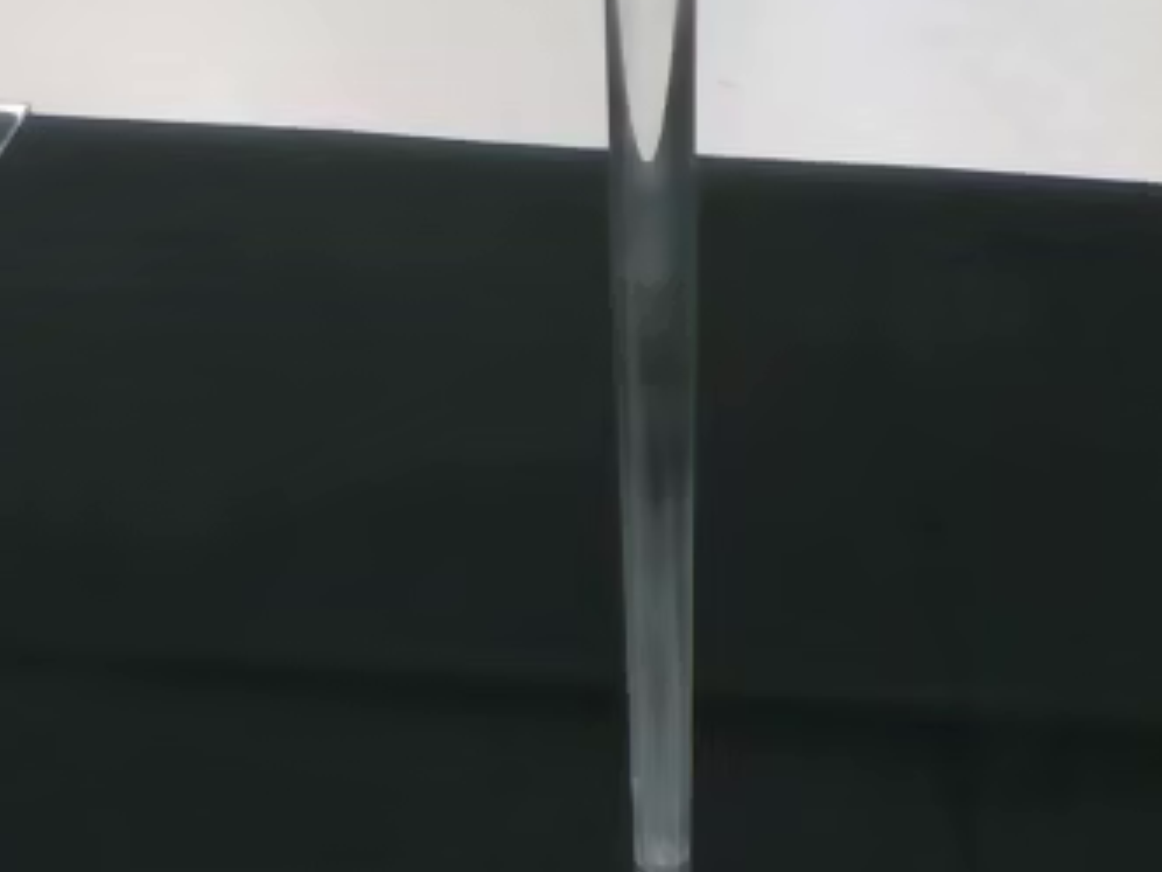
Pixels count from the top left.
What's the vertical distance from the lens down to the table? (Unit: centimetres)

37.4

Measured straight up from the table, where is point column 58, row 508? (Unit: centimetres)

0.0

